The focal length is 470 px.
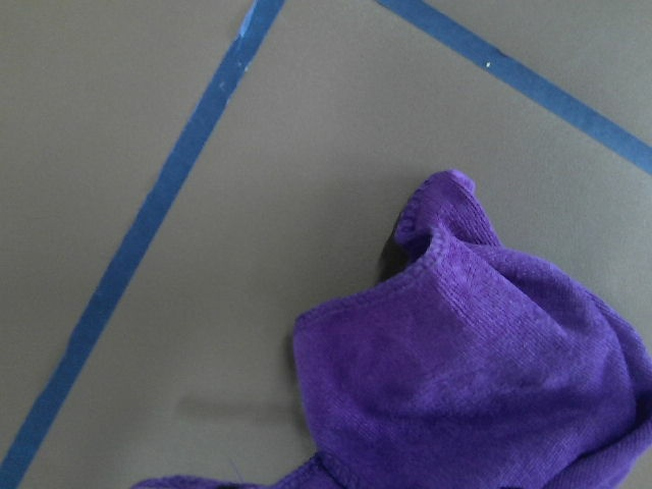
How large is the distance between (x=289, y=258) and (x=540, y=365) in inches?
4.04

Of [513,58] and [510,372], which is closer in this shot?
[510,372]

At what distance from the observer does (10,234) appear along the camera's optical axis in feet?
0.59

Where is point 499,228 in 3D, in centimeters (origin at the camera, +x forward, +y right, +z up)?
(20.1, 7.4, 0.6)

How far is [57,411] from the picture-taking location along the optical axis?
0.19 meters

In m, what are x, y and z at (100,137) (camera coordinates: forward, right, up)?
(0.182, -0.088, 0.041)

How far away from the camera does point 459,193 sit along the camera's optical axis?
179 mm

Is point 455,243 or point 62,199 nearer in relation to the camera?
point 455,243

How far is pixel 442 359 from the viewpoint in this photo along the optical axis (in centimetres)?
16.7

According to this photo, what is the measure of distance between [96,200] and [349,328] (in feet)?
0.36

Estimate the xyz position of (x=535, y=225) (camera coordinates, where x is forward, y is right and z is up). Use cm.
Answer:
(20.3, 9.0, 0.7)

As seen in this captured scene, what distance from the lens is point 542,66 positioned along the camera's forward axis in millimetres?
197

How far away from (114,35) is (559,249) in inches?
7.95

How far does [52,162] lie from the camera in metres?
0.18

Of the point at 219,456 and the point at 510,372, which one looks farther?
the point at 219,456

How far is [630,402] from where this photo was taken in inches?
7.30

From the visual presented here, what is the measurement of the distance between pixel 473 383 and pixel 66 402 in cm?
16.0

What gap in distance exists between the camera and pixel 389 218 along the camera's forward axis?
19.7 centimetres

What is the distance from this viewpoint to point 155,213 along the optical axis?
0.612ft

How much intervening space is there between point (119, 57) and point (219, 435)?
156 mm
